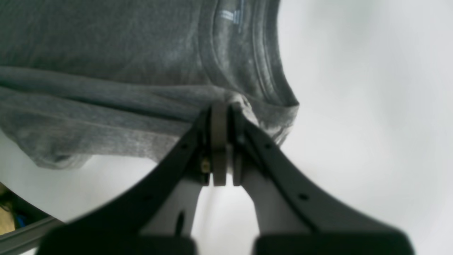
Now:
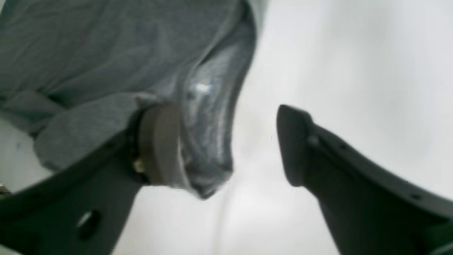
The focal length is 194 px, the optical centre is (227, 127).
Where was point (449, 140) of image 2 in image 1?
[421, 108]
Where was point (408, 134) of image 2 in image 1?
[385, 103]
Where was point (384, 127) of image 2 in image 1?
[363, 95]
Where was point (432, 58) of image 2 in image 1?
[412, 27]
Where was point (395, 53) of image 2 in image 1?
[379, 21]
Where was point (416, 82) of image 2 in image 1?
[396, 51]
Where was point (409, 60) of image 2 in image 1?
[391, 28]
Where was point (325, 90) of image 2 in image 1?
[308, 58]
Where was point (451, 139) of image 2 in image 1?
[422, 107]
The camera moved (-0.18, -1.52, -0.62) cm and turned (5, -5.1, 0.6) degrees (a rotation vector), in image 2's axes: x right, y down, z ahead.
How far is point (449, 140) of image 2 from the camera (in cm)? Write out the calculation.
Match in image 1: (421, 108)
Lens distortion: too large to triangulate
Depth by eye: about 16.0 cm
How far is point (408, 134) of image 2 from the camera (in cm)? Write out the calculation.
Match in image 1: (385, 103)
Lens distortion: small
Without the rotation = (385, 103) rotated by (-5, 5.1, -0.6) degrees = (414, 117)
Shift in y = 117 - 134 = -17 px
Pixels from centre = 117 - 127 = -10 px
Depth = (focal length * move down - pixels from centre * move ahead) / shift = (194 * (-1.52) - (-10) * (-0.62)) / (-17) = (-294.88 - 6.2) / (-17) = -301.08 / (-17) = 17.7 cm
